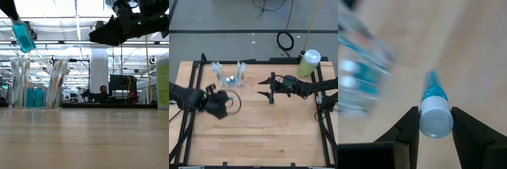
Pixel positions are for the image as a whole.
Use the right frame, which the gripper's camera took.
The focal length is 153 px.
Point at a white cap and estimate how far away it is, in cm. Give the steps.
Pixel: (434, 110)
Edge pixels: (436, 96), (436, 138)
Apparent span = 138 − 96 = 42 px
True span ≈ 2.7 cm
Depth = focal length × true span / apparent span = 153 × 2.7 / 42 = 9.8 cm
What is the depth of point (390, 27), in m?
0.386
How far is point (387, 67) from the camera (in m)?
0.368
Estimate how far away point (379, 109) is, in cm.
35.5
